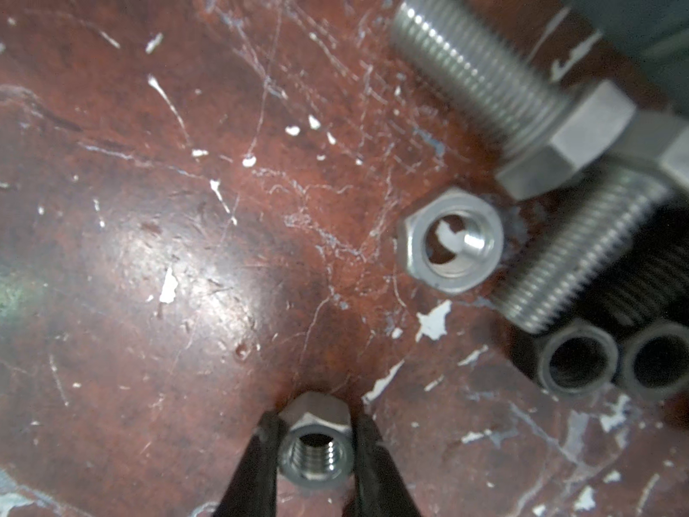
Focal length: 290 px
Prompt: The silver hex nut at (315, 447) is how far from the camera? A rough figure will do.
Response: roughly 4 in

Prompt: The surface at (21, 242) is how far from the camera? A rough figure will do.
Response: roughly 3 in

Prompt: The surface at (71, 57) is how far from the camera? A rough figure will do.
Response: roughly 3 in

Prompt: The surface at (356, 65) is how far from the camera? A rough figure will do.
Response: roughly 3 in

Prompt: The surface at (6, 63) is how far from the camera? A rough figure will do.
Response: roughly 3 in

